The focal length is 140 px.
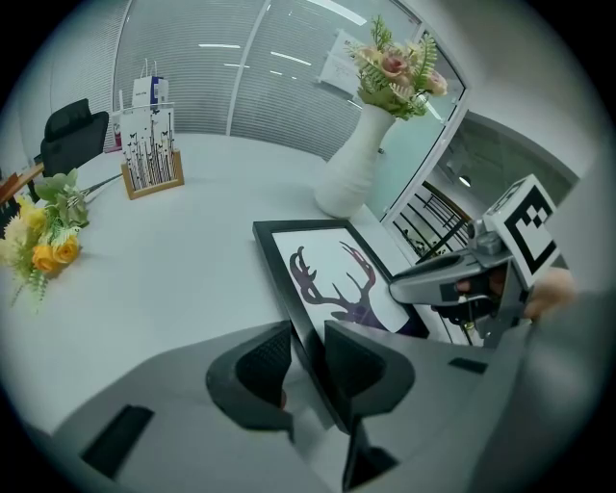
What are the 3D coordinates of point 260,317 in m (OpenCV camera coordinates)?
(-0.042, 0.061, 0.118)

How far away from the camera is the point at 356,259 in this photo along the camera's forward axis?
181 millimetres

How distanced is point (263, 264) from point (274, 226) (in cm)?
4.4

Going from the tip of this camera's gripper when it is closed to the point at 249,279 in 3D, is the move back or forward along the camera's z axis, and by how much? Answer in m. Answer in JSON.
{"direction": "forward", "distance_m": 0.030}

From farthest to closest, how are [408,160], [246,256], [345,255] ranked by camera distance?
[408,160] > [345,255] > [246,256]

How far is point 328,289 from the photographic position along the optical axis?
143mm

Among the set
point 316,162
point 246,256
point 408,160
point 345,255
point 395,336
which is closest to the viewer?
point 395,336

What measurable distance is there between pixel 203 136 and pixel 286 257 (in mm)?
745

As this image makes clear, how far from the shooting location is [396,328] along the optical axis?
0.457 feet

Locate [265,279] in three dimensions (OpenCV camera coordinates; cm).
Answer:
(-4.4, 3.3, 14.6)

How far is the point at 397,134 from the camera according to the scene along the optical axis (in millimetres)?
1588

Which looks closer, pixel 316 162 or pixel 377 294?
pixel 377 294

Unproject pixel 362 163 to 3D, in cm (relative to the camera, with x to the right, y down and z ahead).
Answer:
(8.8, -13.7, 20.5)

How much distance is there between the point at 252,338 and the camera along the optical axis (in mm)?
74

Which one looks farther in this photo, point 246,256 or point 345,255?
point 345,255

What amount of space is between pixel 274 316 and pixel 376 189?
241.9 cm

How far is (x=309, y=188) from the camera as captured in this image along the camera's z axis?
0.35 m

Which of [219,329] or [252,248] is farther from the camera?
[252,248]

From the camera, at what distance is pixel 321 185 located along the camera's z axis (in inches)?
10.04

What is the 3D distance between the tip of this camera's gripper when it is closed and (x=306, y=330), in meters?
0.02

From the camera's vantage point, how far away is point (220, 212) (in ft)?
0.62

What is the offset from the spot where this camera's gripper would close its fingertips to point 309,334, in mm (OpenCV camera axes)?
(-6, 21, 3)

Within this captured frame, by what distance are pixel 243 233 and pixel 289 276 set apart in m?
0.09

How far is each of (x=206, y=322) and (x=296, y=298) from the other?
0.265ft

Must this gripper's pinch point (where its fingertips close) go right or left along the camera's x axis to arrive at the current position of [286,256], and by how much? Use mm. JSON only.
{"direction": "left", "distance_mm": 30}

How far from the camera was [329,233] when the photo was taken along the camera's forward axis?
19.5 cm

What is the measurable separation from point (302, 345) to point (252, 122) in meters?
1.32
